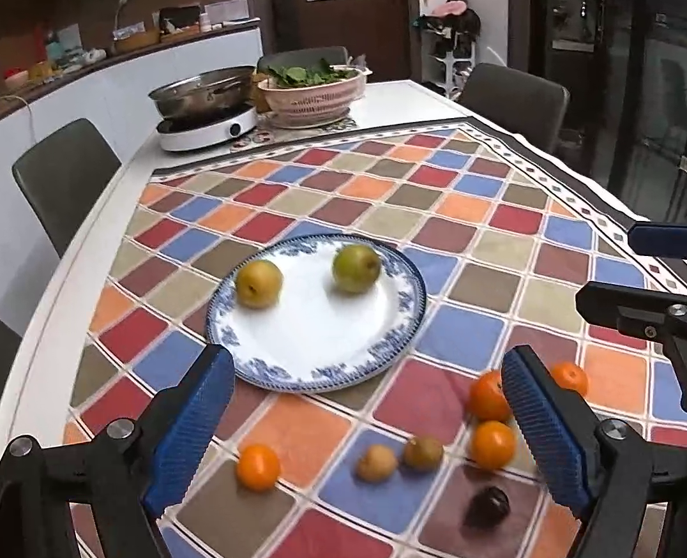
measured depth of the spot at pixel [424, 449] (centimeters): 24.3
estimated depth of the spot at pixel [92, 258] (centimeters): 51.2
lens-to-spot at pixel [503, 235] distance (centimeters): 46.2
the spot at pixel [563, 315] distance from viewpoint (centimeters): 34.7
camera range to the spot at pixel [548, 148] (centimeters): 70.3
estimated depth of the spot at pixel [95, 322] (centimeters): 40.2
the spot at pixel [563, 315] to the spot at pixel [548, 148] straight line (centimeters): 51.4
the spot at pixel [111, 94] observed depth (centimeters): 161.5
